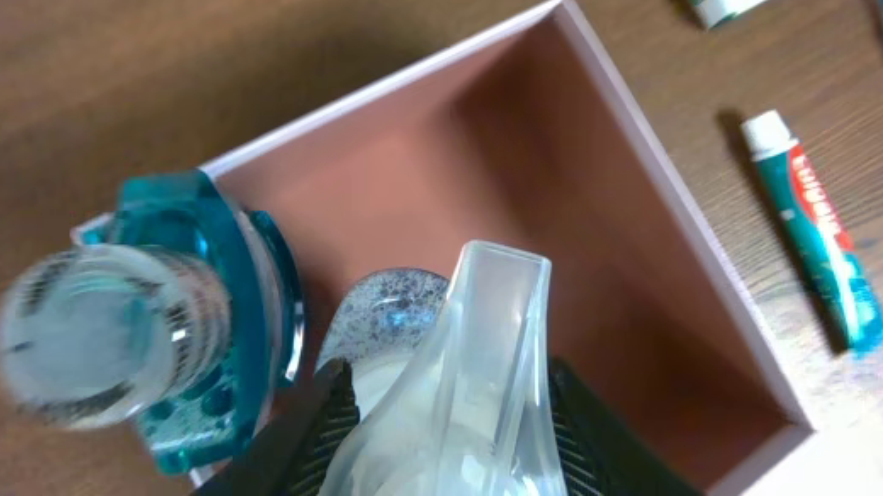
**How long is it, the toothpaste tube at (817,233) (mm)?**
Approx. 145 mm.

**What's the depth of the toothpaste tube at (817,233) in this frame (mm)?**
Approx. 301 mm.

